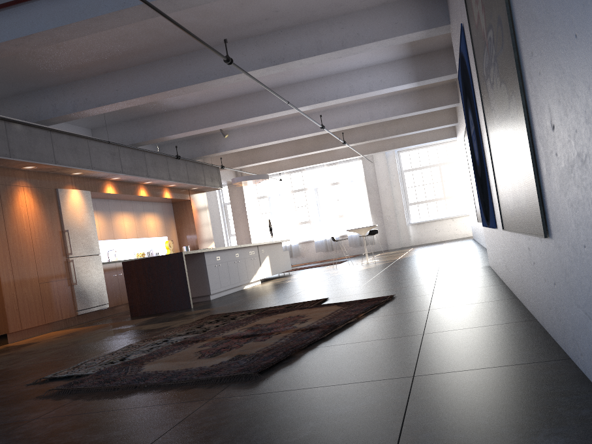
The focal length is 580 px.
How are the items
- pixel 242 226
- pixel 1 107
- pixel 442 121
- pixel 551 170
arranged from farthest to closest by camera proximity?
pixel 242 226 > pixel 442 121 > pixel 1 107 > pixel 551 170

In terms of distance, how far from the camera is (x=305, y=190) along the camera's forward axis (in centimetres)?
2351

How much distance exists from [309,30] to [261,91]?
132 inches

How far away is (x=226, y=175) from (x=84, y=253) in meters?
9.74

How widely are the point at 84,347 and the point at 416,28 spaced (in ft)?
19.9

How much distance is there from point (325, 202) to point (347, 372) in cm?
2008

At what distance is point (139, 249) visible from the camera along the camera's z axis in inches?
564

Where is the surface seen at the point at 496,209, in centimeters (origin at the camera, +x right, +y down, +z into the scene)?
(194, -12, 549)

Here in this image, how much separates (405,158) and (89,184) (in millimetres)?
14004

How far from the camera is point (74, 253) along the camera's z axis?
417 inches

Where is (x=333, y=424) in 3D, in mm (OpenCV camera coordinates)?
(155, 823, 2327)

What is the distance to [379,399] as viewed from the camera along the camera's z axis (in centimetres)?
255

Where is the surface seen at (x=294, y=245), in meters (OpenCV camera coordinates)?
(-0.07, 0.94, 23.33)

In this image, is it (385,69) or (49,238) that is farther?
(385,69)

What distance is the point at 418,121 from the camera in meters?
16.7

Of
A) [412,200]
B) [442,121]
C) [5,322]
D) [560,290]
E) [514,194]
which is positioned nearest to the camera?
[560,290]

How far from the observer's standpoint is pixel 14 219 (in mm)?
9403

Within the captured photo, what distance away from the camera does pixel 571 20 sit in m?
1.71

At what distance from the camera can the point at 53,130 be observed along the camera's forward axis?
32.1ft

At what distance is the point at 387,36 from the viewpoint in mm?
8343

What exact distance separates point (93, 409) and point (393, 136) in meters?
14.6

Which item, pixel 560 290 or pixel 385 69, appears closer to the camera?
pixel 560 290

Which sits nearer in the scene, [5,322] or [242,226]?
[5,322]
